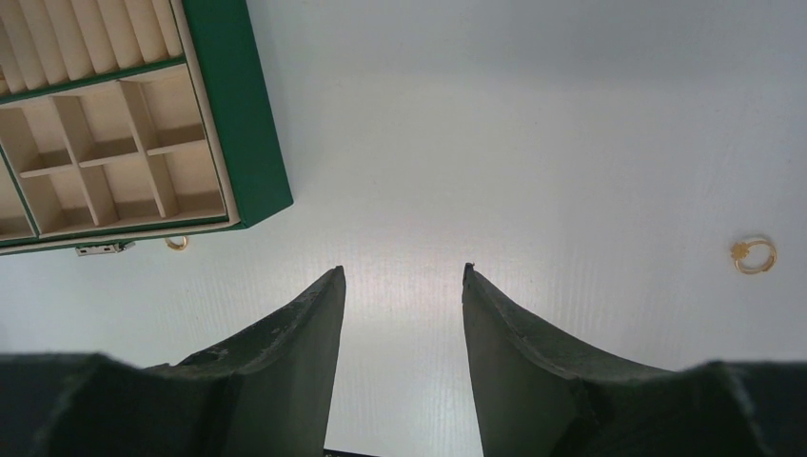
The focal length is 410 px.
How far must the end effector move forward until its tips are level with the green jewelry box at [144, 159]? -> 3.8 inches
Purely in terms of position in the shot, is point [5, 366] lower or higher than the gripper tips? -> Lower
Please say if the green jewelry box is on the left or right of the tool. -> Left
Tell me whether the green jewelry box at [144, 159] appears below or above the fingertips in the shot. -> Above
